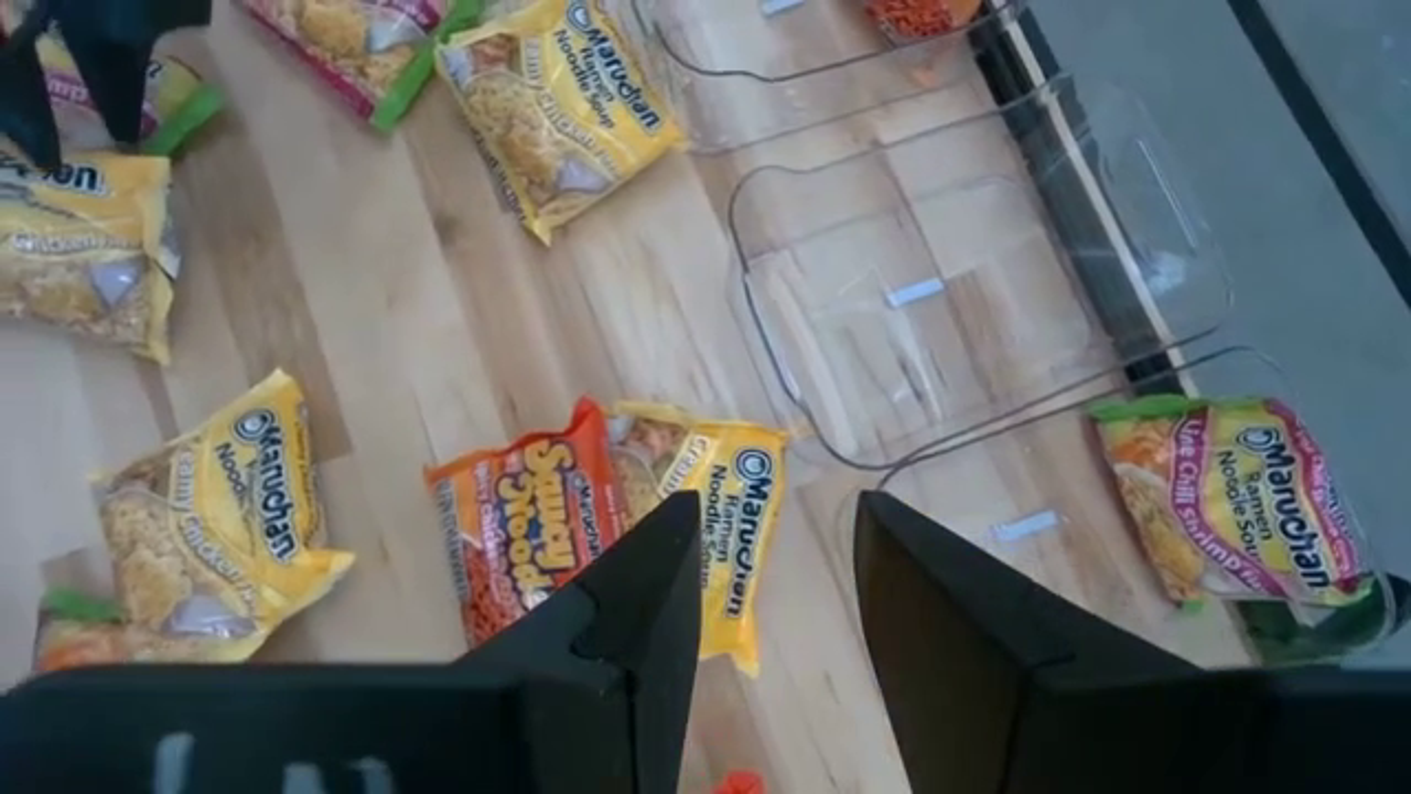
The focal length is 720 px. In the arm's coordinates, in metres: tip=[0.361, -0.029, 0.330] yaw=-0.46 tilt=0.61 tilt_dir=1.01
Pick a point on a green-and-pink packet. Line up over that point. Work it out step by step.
Green-and-pink packet: at (1224, 497)
Spot straight below the gripper: (690, 567)
Error right in the picture ~ 0.298 m
Error up in the picture ~ 0.037 m
Picture right, in the arm's axes = (cos(yaw), sin(yaw)) = (cos(-0.46), sin(-0.46)) = (0.896, -0.444)
Picture up, in the arm's axes = (-sin(yaw), cos(yaw)) = (0.444, 0.896)
Move = error right * picture right + error up * picture up = 0.298 * (0.896, -0.444) + 0.037 * (0.444, 0.896) = (0.283, -0.099) m
New position = tip + move = (0.361, -0.029) + (0.283, -0.099) = (0.644, -0.128) m
Distance to move = sqrt(0.283**2 + (-0.099)**2) = 0.300 m
Already lined up (within 0.02 m)? 0.300 >= 0.02, so no
